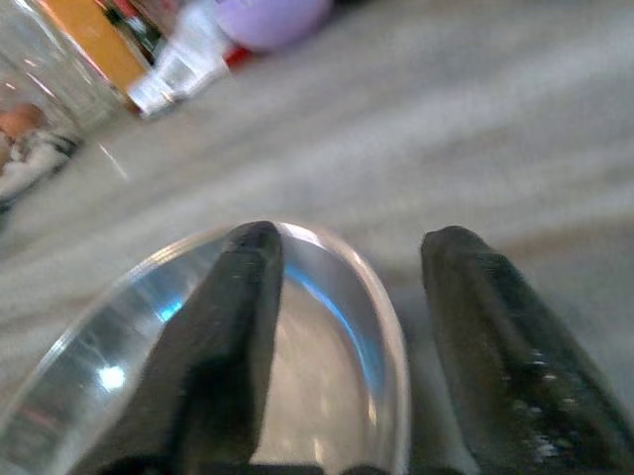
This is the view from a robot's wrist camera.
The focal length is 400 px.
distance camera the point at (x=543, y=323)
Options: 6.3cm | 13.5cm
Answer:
6.3cm
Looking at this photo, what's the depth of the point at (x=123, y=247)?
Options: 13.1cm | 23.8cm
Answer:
23.8cm
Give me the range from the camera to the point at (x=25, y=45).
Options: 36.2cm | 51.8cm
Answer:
51.8cm
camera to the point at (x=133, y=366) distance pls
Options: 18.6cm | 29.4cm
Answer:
18.6cm
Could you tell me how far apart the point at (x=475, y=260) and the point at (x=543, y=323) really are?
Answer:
1.8cm
